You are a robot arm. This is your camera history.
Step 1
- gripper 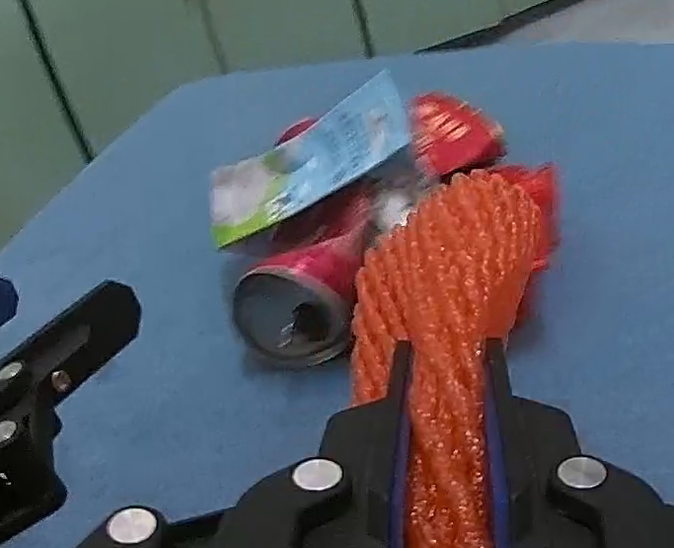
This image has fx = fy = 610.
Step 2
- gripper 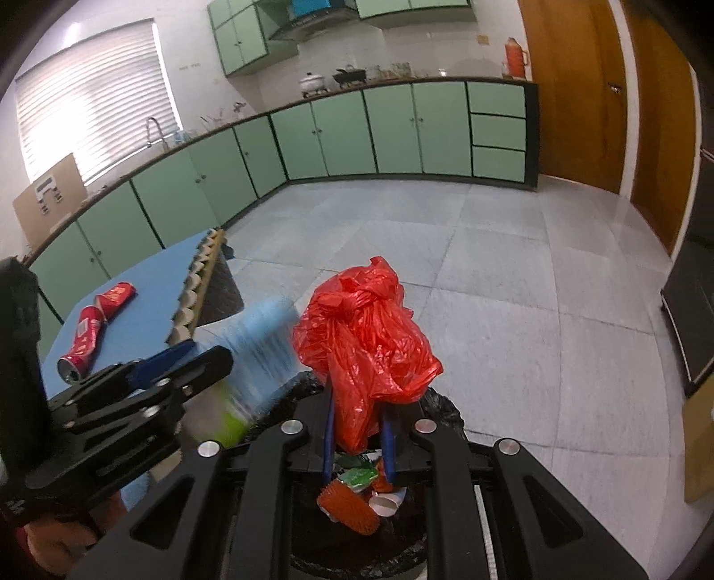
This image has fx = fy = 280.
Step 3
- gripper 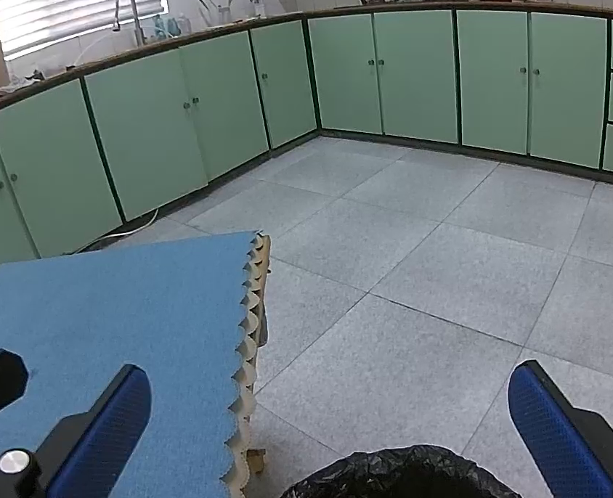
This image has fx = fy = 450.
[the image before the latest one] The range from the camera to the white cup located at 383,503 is 40.9 cm.
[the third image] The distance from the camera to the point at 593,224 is 139.6 cm.
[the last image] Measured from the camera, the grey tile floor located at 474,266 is 132.4 cm away.
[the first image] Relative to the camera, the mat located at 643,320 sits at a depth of 22.8 cm.
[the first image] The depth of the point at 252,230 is 30.5 cm.
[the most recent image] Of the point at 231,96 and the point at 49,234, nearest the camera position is the point at 49,234.
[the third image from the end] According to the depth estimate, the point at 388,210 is 26.9 cm from the camera.
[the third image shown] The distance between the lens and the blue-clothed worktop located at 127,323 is 50.4 cm.
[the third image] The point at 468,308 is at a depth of 117.5 cm.
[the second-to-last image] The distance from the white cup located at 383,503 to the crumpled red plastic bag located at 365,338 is 47.2 cm.
